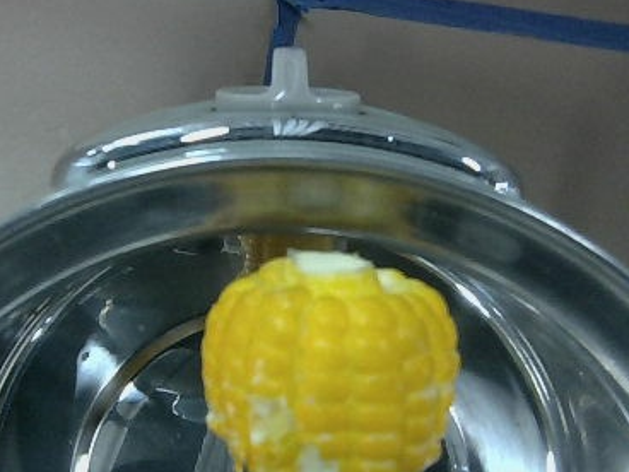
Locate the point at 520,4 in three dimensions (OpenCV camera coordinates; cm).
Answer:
(7.5, -8.5, 29.3)

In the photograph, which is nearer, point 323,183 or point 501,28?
point 323,183

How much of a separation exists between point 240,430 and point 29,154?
0.618ft

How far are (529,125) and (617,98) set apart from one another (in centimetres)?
3.4

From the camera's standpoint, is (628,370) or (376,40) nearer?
(628,370)

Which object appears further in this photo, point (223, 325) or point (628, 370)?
point (628, 370)

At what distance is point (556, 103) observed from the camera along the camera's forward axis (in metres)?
0.299

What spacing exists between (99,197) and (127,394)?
4.60 inches

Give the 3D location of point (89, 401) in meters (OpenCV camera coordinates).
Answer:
(-0.074, 0.054, 0.257)

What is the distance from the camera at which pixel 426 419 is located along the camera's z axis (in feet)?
0.464

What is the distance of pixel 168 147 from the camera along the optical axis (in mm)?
170

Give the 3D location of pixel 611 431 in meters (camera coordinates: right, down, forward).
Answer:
(0.078, 0.051, 0.215)

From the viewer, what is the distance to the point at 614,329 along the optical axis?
181 mm

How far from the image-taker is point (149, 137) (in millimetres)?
175

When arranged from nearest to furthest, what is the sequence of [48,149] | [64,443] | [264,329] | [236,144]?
[264,329] → [236,144] → [64,443] → [48,149]

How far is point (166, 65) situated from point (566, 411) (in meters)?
0.178

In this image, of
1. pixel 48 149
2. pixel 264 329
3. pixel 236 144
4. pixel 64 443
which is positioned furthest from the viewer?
pixel 48 149

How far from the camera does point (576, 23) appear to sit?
29.5cm

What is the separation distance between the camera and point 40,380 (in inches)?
9.59

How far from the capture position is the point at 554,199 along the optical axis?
30.4 cm

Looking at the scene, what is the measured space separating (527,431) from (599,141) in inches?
4.57

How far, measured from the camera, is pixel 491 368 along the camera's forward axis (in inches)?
9.80

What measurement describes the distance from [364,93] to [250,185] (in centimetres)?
13.7
